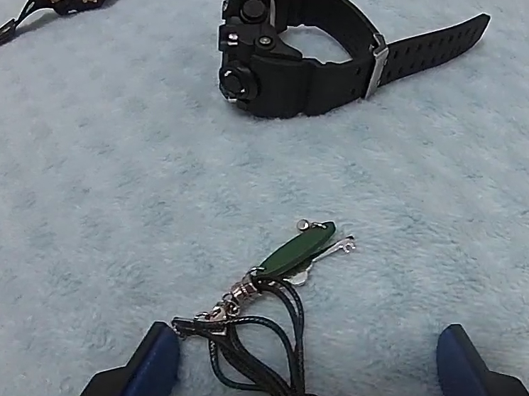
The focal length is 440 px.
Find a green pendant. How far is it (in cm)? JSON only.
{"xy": [286, 261], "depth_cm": 12.1}
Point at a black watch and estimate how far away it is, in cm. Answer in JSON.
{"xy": [266, 75], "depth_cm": 14.4}
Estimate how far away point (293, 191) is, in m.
0.139
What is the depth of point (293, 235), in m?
0.130
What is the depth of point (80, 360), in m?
0.107
